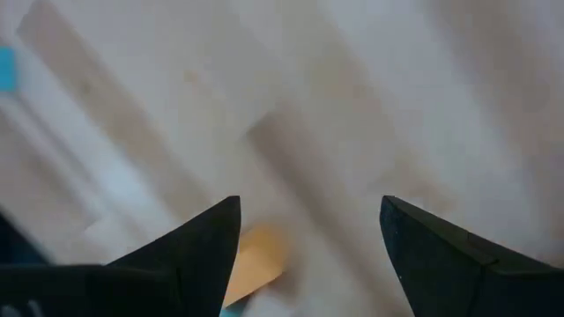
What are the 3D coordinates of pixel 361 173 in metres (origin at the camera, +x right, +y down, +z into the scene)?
(0.048, 0.008, 0.180)

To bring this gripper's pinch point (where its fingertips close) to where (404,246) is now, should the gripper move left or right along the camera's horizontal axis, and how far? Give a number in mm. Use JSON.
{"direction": "right", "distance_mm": 27}

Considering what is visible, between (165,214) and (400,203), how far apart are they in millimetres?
185

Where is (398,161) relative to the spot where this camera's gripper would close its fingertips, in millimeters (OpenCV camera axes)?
(58, -18, 63)

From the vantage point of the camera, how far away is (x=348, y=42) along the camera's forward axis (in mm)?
159

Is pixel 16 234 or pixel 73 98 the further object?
pixel 16 234

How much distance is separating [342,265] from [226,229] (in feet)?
0.459

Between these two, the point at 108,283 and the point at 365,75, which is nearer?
the point at 108,283

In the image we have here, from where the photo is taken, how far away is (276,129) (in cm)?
18.3

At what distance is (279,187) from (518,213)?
0.475 feet

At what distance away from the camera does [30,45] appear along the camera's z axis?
0.203 m

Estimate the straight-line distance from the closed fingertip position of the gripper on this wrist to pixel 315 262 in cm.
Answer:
11.3

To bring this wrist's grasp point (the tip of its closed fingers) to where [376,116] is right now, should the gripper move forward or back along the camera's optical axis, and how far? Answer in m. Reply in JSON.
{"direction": "forward", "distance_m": 0.058}

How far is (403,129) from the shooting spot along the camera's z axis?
16.7cm

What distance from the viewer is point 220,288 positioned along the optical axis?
84 mm

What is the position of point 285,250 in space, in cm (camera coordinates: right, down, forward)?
(0.0, 6.6, 20.9)

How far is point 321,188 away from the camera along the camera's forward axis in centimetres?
18.9

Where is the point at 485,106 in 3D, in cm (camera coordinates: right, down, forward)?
(10.9, -3.0, 15.4)

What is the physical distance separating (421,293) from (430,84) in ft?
0.386

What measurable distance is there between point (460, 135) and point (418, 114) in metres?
0.026

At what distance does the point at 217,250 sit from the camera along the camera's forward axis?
0.263 ft

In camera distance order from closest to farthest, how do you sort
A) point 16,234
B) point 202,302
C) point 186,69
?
point 202,302, point 186,69, point 16,234

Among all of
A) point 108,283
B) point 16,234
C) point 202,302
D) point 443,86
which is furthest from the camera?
point 16,234

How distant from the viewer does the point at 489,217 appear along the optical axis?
0.171 meters

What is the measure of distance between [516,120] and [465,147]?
2.8 centimetres

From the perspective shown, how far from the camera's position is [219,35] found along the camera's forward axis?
17.3cm
